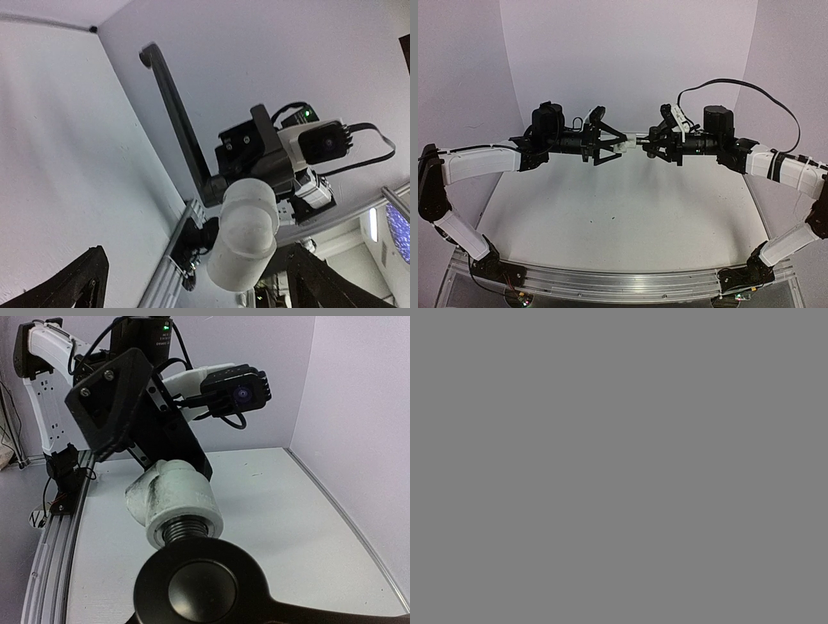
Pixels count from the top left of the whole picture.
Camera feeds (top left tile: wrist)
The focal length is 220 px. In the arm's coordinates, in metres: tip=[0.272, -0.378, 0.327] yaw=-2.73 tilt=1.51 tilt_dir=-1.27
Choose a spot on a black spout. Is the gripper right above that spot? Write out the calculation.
Black spout: at (180, 125)
Going straight down, the gripper lands at: (4, 280)
Offset right in the image: about -0.011 m, after correcting for the viewing angle (in raw pixels, the point is right of the landing spot)
Offset up in the image: about 0.135 m
Image right, in the arm's axes = (cos(yaw), sin(yaw)) = (cos(-2.73), sin(-2.73)) = (-0.916, -0.400)
Image up, in the arm's axes = (-sin(yaw), cos(yaw)) = (0.400, -0.916)
Move = offset right * image right + offset up * image up = -0.011 * (-0.916, -0.400) + 0.135 * (0.400, -0.916) = (0.064, -0.119) m
Goal = tip + move = (0.272, -0.378) + (0.064, -0.119) = (0.336, -0.497) m
Length of the move = sqrt(0.064^2 + (-0.119)^2) = 0.135 m
Lined up (within 0.02 m)? 0.135 >= 0.02, so no
